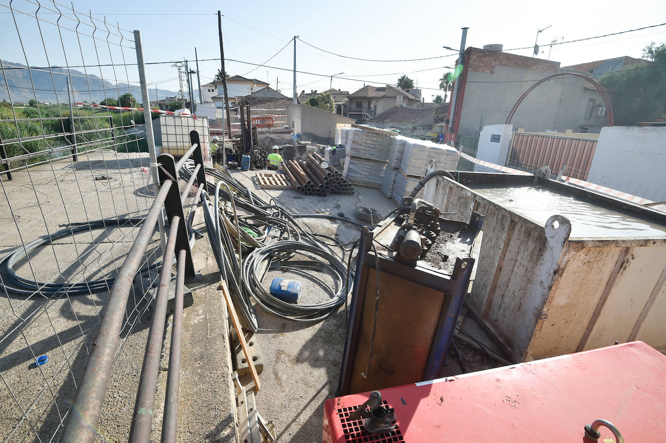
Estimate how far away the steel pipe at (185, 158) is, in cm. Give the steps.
Edges: (195, 143), (175, 172)
Real size ≈ 35.8 cm
Apparent size = √((195 - 175)² + (172 - 143)²) = 35 px
Focal length ≈ 300 px
Depth = focal length × real size / apparent size = 300 × 35.8 / 35 = 306.9 cm
